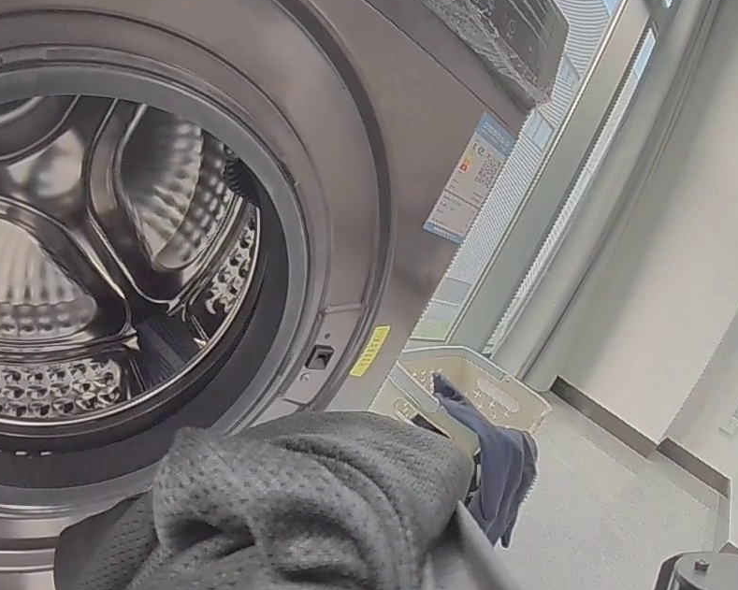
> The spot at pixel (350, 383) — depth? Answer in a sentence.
From where the picture was taken, the spot at pixel (350, 383) is about 17.7in away.
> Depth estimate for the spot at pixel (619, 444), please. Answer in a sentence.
The distance between the camera and the spot at pixel (619, 444) comes out to 85.2in.
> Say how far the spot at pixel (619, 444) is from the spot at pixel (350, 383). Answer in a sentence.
The distance from the spot at pixel (619, 444) to the spot at pixel (350, 383) is 86.6in.
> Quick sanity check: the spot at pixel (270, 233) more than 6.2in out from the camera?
yes
